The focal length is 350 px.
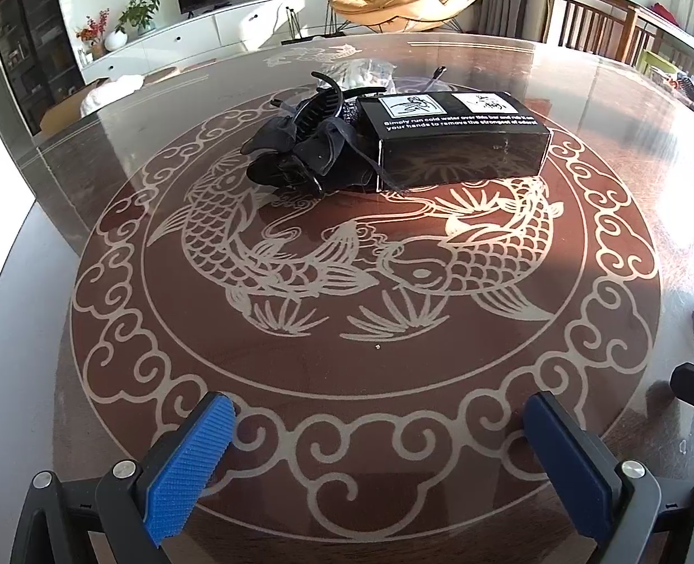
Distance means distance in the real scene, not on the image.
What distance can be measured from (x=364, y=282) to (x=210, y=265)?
0.075 meters

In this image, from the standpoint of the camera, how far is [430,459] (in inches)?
3.94

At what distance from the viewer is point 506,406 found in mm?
108

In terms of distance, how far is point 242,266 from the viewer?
0.510 feet

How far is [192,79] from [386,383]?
0.430 metres

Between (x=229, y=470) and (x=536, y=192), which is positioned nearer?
(x=229, y=470)

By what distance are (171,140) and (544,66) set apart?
1.430ft

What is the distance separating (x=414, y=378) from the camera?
0.118 meters

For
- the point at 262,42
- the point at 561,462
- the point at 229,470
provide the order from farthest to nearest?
the point at 262,42
the point at 229,470
the point at 561,462

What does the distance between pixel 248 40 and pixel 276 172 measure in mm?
2704

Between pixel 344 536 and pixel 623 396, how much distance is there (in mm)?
120

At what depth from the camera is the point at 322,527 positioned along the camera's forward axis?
9.0 cm

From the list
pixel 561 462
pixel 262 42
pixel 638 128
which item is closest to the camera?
pixel 561 462

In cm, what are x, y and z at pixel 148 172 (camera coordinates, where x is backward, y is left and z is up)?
(-22.1, 15.1, 8.4)

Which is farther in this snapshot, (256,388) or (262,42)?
(262,42)

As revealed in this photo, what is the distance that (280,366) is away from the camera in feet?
0.410

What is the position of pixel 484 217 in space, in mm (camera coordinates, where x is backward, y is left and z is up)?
(-164, -69, 34)

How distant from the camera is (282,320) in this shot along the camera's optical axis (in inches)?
5.39

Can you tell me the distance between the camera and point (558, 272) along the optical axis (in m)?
0.140

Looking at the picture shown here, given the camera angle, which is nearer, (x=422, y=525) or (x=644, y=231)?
(x=422, y=525)

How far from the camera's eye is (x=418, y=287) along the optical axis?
0.141 metres

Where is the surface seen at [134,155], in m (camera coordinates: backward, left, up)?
(-0.244, 0.186, 0.110)

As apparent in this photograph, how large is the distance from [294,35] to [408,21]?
3.640 feet
